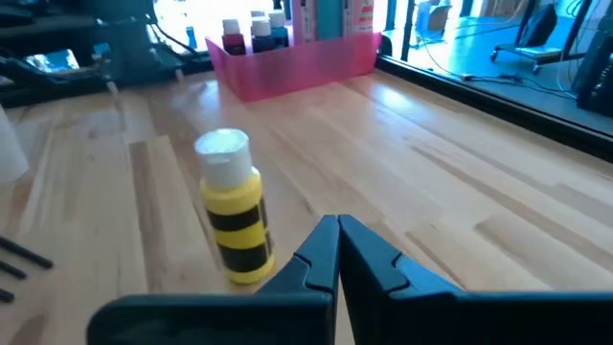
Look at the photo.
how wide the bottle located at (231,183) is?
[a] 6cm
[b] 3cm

b

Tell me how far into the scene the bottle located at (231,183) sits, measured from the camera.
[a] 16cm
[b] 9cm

a

